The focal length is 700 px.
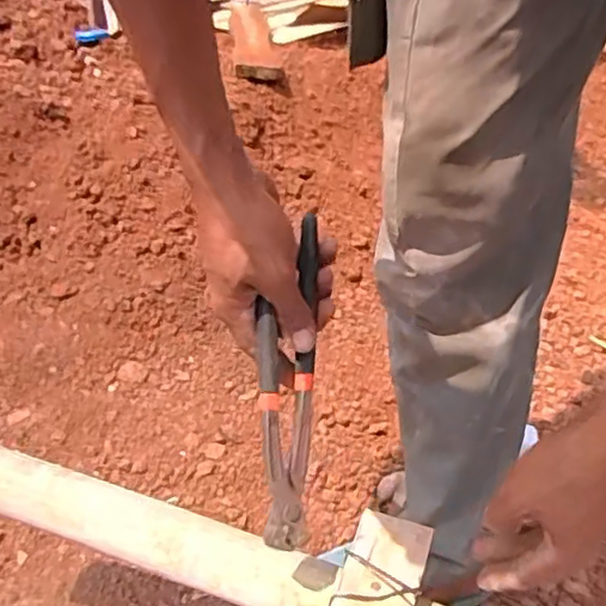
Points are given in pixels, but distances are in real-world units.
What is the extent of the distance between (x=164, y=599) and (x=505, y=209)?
20.42 inches

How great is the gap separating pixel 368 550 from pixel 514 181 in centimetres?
28.6

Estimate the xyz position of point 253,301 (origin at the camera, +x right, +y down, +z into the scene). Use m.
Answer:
(-0.033, 0.000, 0.481)

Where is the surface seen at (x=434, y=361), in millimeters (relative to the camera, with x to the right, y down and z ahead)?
(111, 50, 587)

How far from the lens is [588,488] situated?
0.369 m

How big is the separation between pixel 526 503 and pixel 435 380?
208 mm

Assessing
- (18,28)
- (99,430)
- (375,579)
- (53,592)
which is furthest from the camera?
(18,28)

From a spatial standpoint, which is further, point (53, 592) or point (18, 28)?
point (18, 28)

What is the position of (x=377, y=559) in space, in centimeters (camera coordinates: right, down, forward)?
(5.4, 18.6, 49.4)

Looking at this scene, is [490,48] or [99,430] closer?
[490,48]

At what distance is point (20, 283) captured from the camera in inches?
43.37

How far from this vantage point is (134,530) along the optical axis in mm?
526

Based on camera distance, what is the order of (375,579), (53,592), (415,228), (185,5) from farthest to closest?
(53,592), (415,228), (375,579), (185,5)

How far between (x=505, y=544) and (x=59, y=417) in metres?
0.647

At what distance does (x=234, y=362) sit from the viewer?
1021mm

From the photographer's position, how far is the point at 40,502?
544 millimetres

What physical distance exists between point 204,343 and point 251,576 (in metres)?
0.563

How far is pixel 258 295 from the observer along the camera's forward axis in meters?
0.480

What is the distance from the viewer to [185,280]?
1094mm

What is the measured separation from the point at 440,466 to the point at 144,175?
2.595ft

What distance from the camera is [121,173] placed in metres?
1.211

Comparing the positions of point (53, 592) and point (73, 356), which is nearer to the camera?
point (53, 592)

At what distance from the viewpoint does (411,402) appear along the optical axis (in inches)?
24.68
